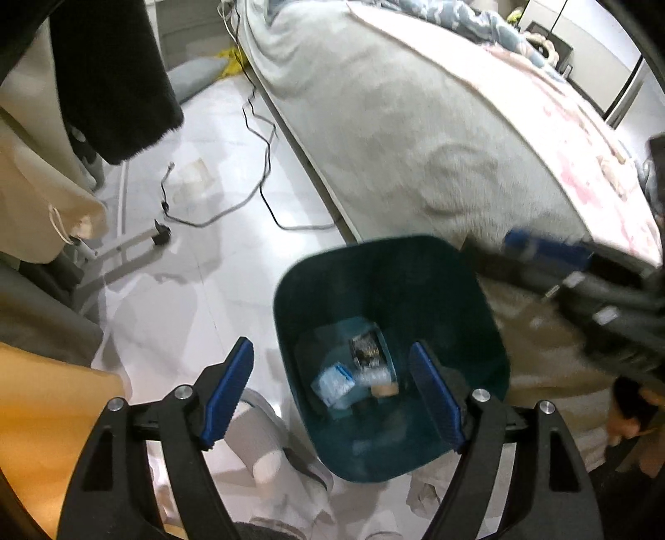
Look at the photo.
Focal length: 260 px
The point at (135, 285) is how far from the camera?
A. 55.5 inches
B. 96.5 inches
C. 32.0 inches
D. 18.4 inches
D
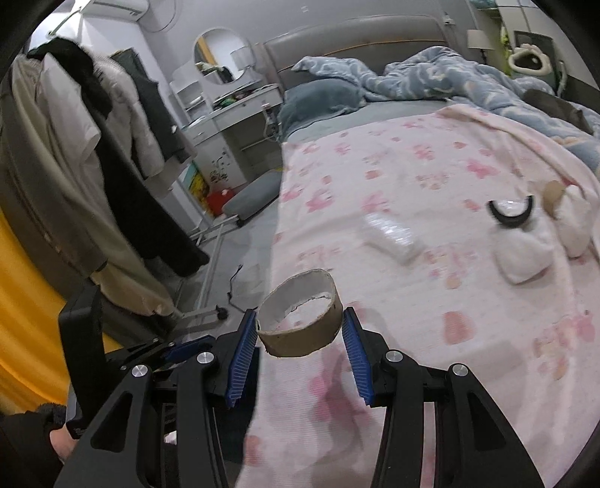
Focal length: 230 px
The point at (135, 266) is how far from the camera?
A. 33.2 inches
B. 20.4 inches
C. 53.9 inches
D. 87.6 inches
B
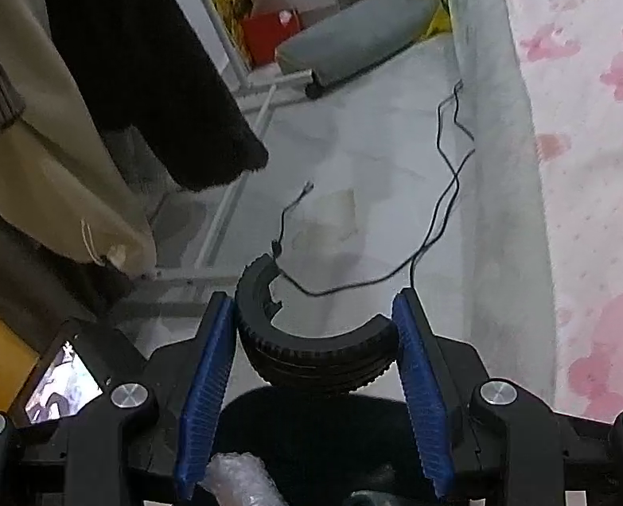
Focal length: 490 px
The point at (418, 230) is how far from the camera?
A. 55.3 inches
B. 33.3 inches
B
